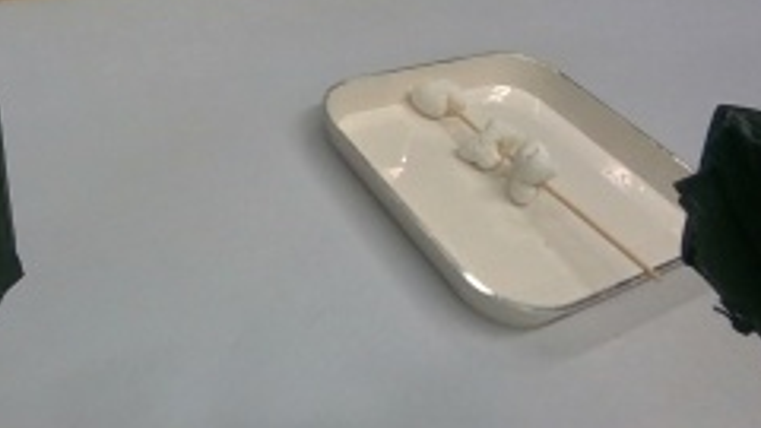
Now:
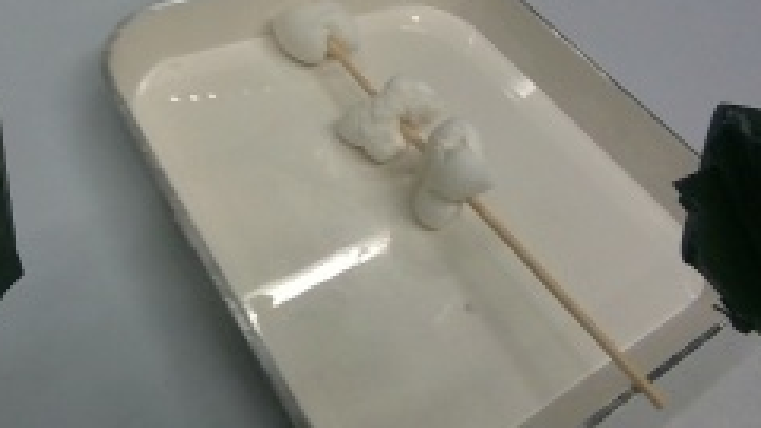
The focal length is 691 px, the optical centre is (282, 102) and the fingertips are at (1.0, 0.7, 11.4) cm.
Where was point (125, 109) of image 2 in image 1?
[341, 137]
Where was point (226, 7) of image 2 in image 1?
[384, 83]
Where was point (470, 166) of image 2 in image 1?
[542, 163]
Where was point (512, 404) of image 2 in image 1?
[572, 293]
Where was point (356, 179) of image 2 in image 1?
[472, 179]
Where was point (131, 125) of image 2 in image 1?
[345, 146]
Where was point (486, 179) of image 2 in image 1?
[553, 170]
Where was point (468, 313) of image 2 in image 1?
[546, 248]
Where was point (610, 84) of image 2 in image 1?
[633, 130]
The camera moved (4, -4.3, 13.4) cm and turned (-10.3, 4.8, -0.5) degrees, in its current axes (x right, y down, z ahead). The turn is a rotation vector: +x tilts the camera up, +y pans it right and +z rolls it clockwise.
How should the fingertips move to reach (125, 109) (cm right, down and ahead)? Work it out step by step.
In image 1: (341, 137)
Lens distortion: small
With the camera's turn undone = (341, 137) rotated by (10.3, -4.8, 0.5) degrees = (283, 13)
Disparity in x = 283 − 125 = 158 px
Pixels from centre = 283 − 282 = 1 px
Depth = (focal length × move right − pixels from centre × move ahead) ÷ disparity = (691 × 4 − 1 × 13.4) ÷ 158 = (2764 − 13.4) ÷ 158 = 2750.6 ÷ 158 = 17.4 cm
Right of the camera = (x − centre x) × depth ÷ focal length = (125 − 282) × 17.4 ÷ 691 = -4.0 cm
Down from the camera = (y − centre y) × depth ÷ focal length = (109 − 102) × 17.4 ÷ 691 = 0.2 cm
Offset = (right, down, depth) − fingertips = (-4.0, 0.2, 17.4) − (1.0, 0.7, 11.4) = (-5.0, -0.5, 6.0) cm
Is that point where the fingertips would close? no
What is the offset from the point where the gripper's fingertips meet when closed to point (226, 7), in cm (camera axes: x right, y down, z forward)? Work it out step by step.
In image 1: (384, 83)
Lens distortion: small
With the camera's turn undone = (384, 83) rotated by (10.3, -4.8, 0.5) degrees = (328, -42)
Disparity in x = 328 − 226 = 102 px
Pixels from centre = 328 − 282 = 46 px
Depth = (focal length × move right − pixels from centre × move ahead) ÷ disparity = (691 × 4 − 46 × 13.4) ÷ 102 = (2764 − 616.4) ÷ 102 = 2147.6 ÷ 102 = 21.1 cm
Right of the camera = (x − centre x) × depth ÷ focal length = (226 − 282) × 21.1 ÷ 691 = -1.7 cm
Down from the camera = (y − centre y) × depth ÷ focal length = (7 − 102) × 21.1 ÷ 691 = -2.9 cm
Offset = (right, down, depth) − fingertips = (-1.7, -2.9, 21.1) − (1.0, 0.7, 11.4) = (-2.7, -3.6, 9.7) cm
Is that point where the fingertips would close? no
